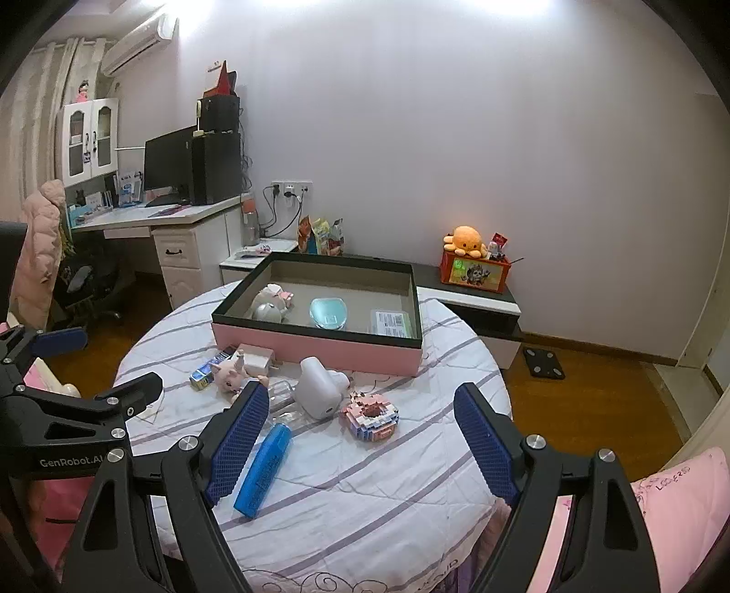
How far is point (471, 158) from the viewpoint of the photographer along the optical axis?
1159 mm

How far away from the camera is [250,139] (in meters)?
1.279

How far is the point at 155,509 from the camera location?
6.32 inches

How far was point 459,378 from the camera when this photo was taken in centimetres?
34.8

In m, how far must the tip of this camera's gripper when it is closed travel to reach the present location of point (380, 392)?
0.206

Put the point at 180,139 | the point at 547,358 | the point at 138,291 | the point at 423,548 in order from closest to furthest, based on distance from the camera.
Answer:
the point at 423,548
the point at 180,139
the point at 547,358
the point at 138,291

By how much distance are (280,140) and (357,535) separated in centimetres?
161.1

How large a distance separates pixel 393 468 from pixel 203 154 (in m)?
1.438

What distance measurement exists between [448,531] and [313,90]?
5.389ft

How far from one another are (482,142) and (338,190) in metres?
0.787

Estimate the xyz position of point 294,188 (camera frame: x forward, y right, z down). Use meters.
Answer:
(1.395, -0.355, -0.678)

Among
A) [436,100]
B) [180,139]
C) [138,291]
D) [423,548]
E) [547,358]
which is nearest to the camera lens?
[423,548]

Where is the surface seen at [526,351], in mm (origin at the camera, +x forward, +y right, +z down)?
(1500, 1026, 236)

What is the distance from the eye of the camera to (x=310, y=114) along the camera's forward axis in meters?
1.170

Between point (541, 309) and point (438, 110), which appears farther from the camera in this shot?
point (541, 309)

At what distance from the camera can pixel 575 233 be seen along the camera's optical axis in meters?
1.199

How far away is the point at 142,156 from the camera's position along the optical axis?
1.398 meters

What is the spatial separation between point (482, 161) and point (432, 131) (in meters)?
0.289

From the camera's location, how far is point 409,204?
4.422 ft

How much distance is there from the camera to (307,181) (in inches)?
53.95

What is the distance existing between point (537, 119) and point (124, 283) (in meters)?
3.147

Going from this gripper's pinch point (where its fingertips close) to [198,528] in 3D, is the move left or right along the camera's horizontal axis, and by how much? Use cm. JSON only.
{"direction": "left", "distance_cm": 3.8}

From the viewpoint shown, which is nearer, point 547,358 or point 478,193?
point 478,193

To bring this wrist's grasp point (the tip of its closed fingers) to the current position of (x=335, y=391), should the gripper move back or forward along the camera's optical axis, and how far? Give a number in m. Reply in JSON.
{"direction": "forward", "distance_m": 0.150}

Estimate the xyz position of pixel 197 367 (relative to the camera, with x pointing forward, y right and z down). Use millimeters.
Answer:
(330, -219, 73)

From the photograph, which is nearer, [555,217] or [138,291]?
[555,217]

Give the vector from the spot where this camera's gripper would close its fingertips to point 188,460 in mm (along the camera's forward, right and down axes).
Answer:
(-67, -51, 6)
